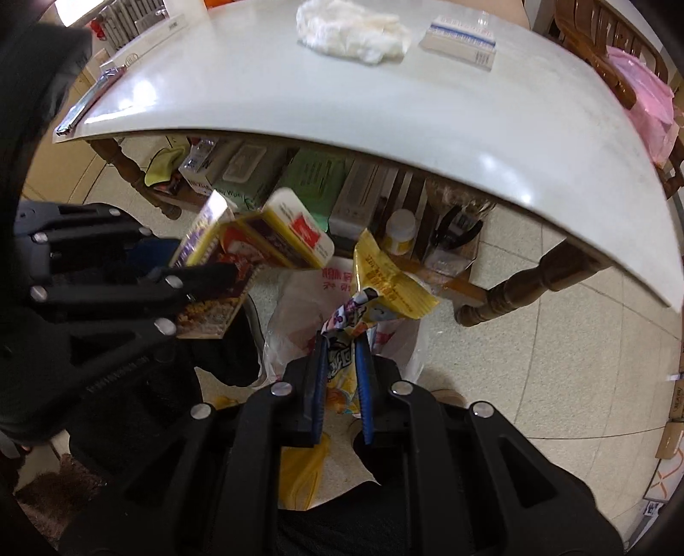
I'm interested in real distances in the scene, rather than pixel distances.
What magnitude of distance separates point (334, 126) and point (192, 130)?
0.113 m

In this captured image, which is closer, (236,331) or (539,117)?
(539,117)

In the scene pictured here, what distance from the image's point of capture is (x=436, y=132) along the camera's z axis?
4.64 inches

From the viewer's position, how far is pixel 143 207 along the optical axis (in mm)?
758

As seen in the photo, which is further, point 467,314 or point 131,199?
point 131,199

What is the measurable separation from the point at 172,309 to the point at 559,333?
84.8cm

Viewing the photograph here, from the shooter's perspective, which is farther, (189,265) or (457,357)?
(457,357)

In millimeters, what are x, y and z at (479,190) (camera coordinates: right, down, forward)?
(70, -43, 118)

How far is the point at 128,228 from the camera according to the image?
0.105m

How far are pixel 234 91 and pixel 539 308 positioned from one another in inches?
31.33

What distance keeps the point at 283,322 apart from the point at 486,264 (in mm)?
541

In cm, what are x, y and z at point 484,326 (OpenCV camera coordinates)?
(35.4, 13.0, 58.1)

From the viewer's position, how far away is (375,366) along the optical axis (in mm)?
89

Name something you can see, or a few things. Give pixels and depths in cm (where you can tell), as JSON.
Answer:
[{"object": "pink bag", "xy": [645, 94]}, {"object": "yellow snack wrapper", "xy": [384, 282], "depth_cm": 9.9}]

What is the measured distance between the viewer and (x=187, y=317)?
130 millimetres

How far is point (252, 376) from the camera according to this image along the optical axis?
47.3 cm

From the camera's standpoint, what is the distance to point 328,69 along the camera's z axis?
142 millimetres

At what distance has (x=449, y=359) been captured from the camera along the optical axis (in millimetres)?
566
